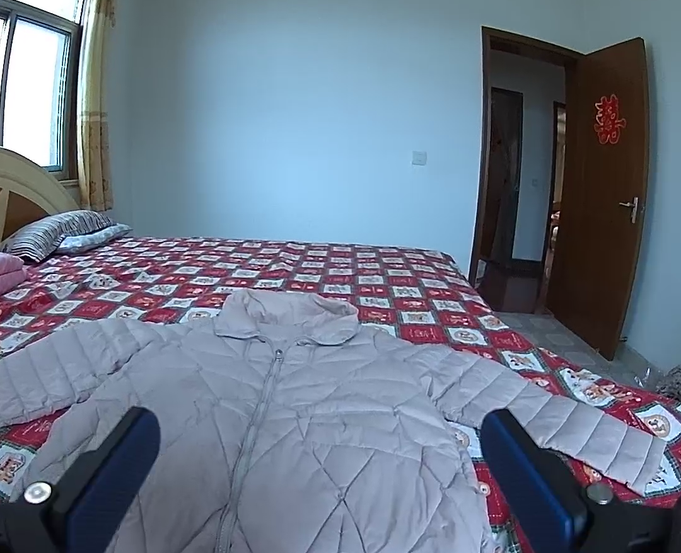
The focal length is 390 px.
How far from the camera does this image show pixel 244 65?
2.24 metres

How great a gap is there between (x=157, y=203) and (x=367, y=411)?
8.410 ft

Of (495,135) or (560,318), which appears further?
(495,135)

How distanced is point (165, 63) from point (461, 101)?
2.04 meters

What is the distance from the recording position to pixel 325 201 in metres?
2.51

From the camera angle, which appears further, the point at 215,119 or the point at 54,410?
the point at 215,119

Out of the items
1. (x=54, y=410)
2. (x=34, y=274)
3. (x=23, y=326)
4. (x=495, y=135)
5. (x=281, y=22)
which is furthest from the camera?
(x=495, y=135)

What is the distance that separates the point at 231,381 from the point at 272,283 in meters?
0.60

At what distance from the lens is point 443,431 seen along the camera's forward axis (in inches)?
14.35

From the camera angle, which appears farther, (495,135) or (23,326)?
(495,135)

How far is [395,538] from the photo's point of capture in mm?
236

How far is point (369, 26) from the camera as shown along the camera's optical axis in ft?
7.13

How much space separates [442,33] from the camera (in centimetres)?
217.0

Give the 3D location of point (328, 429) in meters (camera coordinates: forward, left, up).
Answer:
(0.356, 0.010, -0.149)

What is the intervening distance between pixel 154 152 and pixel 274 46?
1106 millimetres

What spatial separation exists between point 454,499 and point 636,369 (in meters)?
2.17

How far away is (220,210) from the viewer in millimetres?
2505

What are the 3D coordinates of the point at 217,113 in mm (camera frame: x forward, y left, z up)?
(2331, 808, 1106)

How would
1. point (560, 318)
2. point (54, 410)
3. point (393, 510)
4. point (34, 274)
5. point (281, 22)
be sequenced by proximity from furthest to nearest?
point (560, 318), point (281, 22), point (34, 274), point (54, 410), point (393, 510)

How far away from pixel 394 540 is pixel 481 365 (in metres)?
0.33

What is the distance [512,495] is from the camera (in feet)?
0.29

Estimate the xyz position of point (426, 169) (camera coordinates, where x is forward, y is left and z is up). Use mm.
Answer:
(2446, -573, 714)

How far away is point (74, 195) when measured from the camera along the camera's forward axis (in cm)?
178.6
